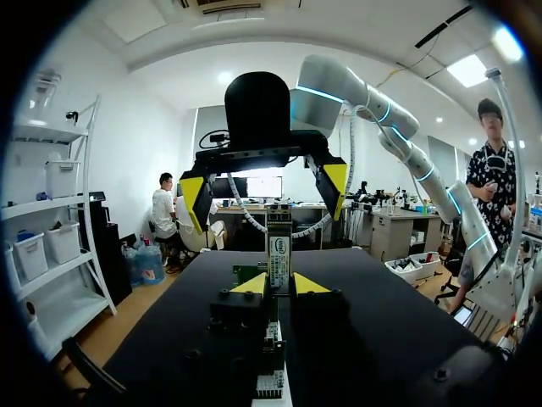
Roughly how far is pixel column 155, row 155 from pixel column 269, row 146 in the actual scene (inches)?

Close to 115.9 inches.

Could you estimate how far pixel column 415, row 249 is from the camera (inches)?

Maybe 72.3 inches.

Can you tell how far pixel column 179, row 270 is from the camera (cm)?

190.3 centimeters.

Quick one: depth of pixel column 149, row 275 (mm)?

It's roughly 1437 millimeters from the lens.

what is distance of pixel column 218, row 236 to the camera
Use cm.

I'd estimate 204.1 centimeters.

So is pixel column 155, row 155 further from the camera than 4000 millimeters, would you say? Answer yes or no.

No.

